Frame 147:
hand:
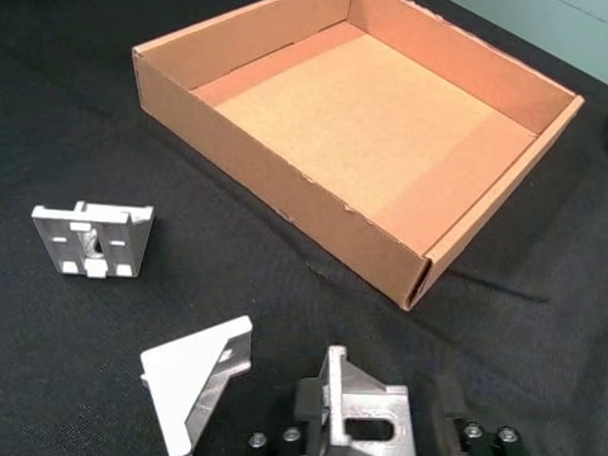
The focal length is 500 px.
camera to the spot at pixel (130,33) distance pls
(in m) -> 0.355 meters.
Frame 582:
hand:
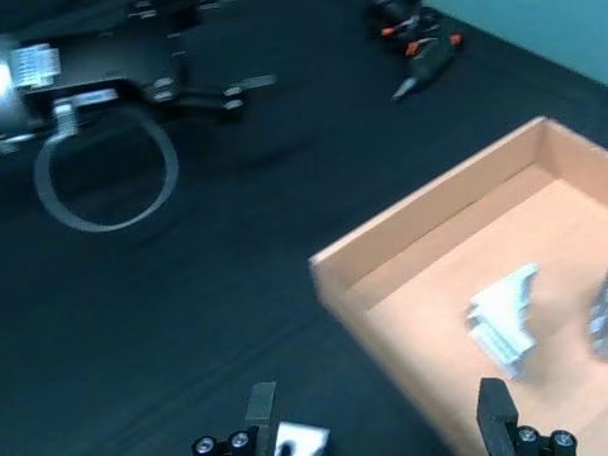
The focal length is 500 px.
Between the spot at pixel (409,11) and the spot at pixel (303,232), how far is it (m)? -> 0.268 meters.
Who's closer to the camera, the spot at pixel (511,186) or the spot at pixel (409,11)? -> The spot at pixel (511,186).
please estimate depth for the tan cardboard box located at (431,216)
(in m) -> 0.328 meters.
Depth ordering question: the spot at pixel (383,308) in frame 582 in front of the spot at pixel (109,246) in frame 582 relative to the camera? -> Yes.
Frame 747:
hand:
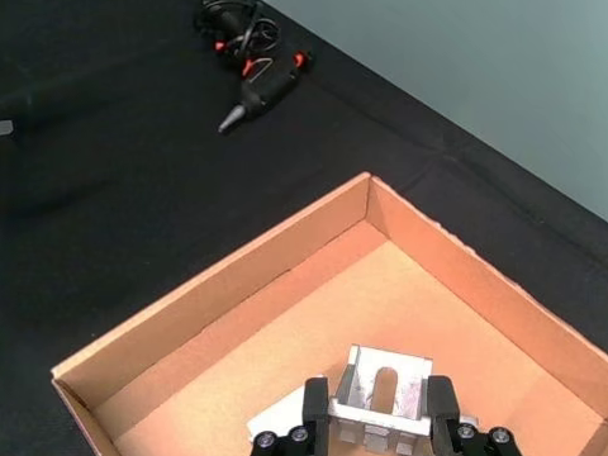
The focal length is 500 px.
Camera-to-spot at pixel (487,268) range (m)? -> 0.266 meters.
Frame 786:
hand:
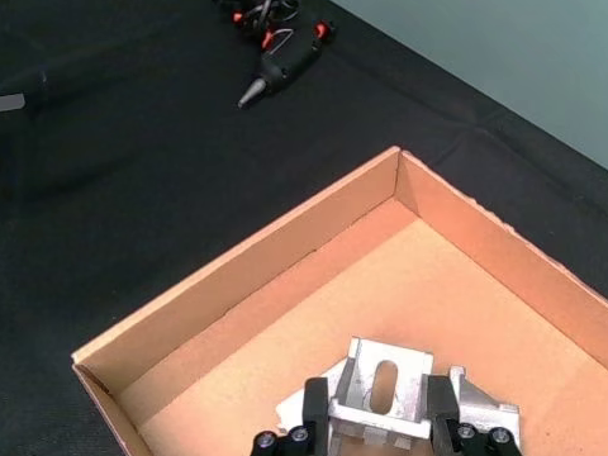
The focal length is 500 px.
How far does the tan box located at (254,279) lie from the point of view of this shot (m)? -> 0.270 meters.
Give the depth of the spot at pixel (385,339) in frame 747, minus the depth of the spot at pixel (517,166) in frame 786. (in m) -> -0.053 meters.
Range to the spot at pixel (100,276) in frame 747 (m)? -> 0.310 meters.
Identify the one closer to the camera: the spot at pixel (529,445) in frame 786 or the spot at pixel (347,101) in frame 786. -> The spot at pixel (529,445) in frame 786.
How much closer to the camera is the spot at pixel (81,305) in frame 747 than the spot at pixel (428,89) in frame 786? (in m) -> 0.088 meters.
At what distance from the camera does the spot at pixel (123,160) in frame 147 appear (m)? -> 0.277 meters.
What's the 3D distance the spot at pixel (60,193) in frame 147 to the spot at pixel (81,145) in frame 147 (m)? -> 0.036 meters.
